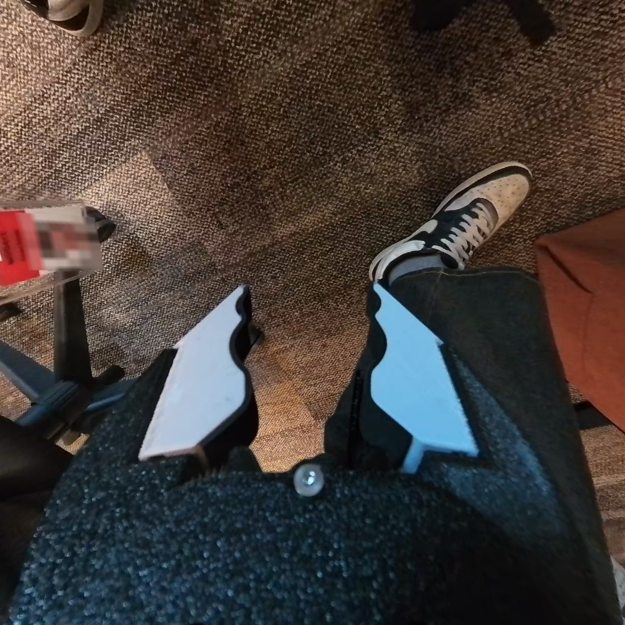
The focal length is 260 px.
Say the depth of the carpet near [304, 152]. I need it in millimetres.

466

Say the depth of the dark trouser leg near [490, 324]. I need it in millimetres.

206

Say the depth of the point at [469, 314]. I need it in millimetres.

212

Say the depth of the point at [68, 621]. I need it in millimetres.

36

